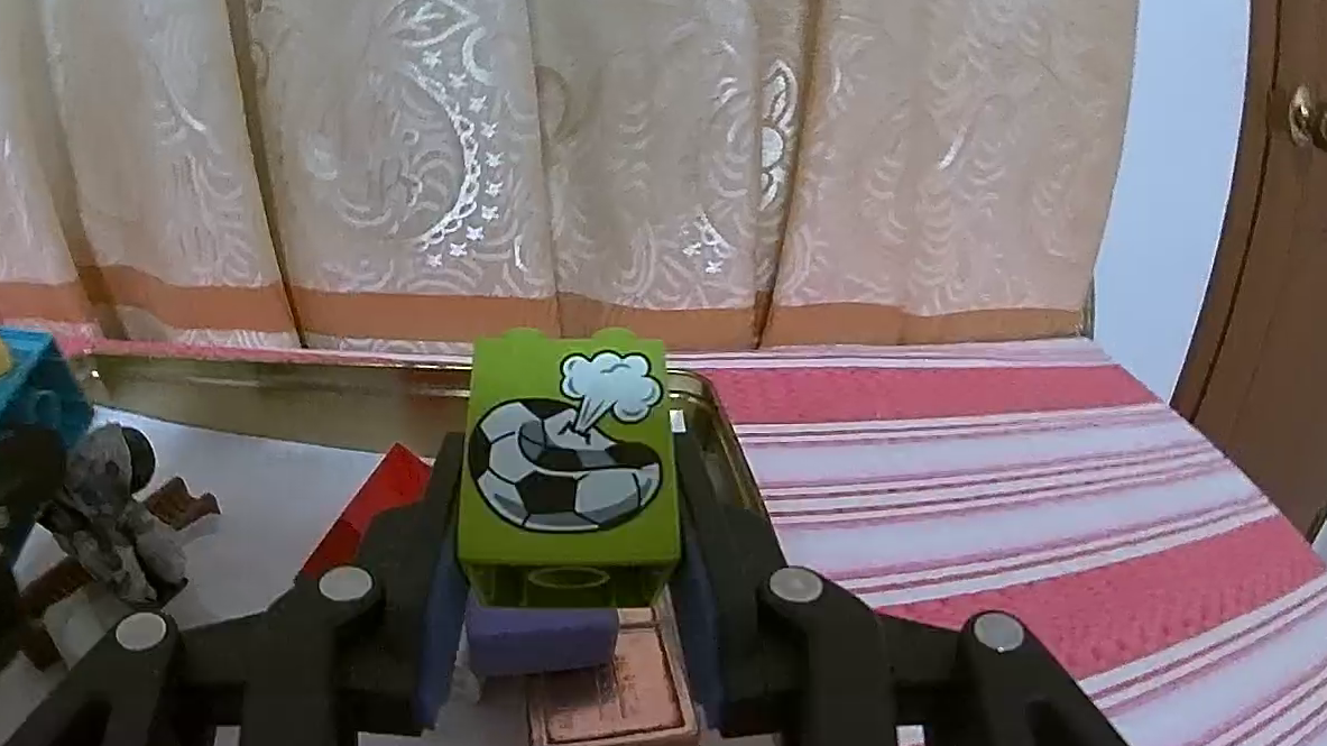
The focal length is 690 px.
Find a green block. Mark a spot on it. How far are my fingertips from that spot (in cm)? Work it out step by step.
Where the fingertips would meet: at (568, 464), depth: about 12.9 cm
Green block: at (568, 457), depth: about 9.9 cm
Ahead = object depth - fingertip depth = 9.9 - 12.9 = -3.0 cm
Right of the fingertips: about 0.0 cm
Down from the fingertips: about -1.0 cm
Distance = sqrt(ahead^2 + right^2 + down^2) = sqrt((-3.0)^2 + 0.0^2 + (-1.0)^2) = 3.2 cm
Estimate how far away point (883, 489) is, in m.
0.27
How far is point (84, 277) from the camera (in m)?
0.38
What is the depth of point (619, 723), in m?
0.15
